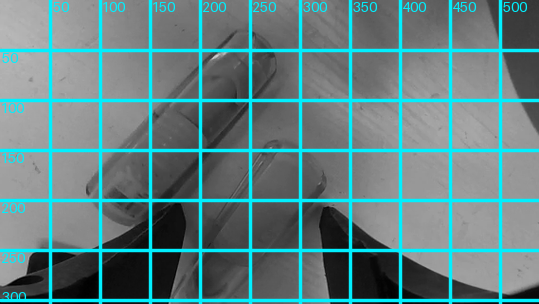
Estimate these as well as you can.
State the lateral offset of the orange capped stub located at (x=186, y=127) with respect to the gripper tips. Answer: left 21 millimetres
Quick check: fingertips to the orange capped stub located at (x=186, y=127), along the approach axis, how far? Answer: 10 millimetres
